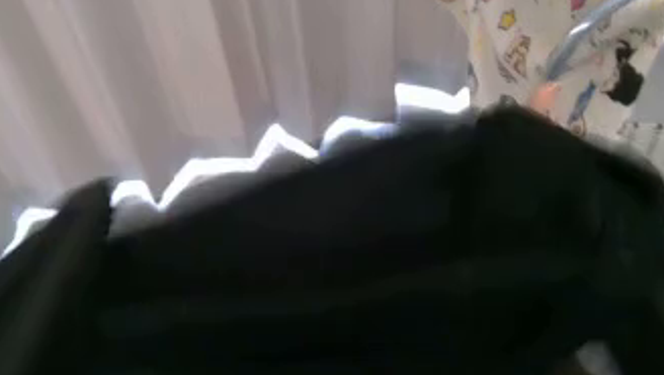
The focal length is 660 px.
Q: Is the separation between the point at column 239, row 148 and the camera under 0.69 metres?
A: No
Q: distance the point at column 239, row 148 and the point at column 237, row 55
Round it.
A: 0.3 metres
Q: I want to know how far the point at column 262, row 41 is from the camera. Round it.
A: 1.5 metres
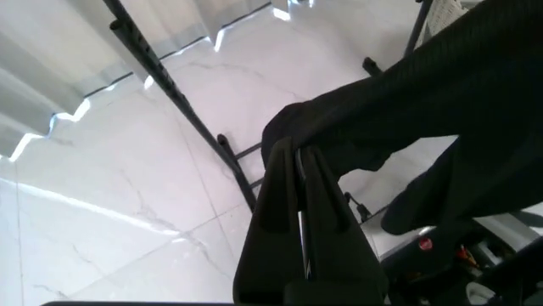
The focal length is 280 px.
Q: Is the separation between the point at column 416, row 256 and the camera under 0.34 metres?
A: No
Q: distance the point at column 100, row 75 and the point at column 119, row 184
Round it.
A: 0.5 metres
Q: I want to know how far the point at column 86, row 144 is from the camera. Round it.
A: 1.3 metres
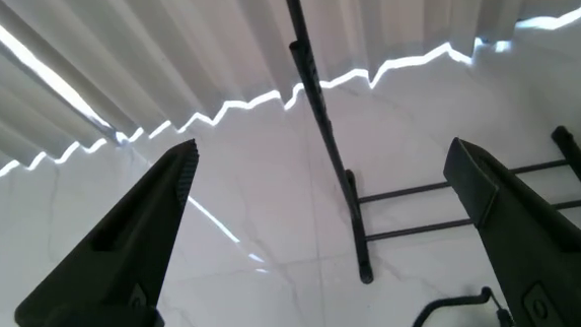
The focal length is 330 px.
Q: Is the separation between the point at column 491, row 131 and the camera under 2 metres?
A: Yes
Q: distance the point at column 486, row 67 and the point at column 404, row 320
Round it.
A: 1.0 metres
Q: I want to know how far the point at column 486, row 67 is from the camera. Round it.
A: 1.3 metres
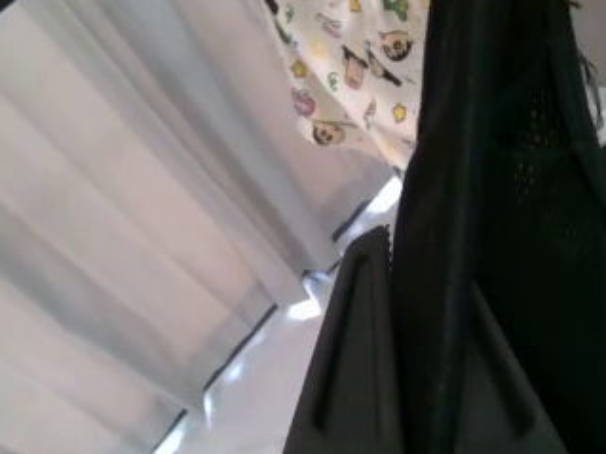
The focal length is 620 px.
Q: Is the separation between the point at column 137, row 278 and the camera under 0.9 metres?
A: No
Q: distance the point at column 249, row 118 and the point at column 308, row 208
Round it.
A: 0.3 metres
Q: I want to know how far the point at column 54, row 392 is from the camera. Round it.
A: 1.3 metres
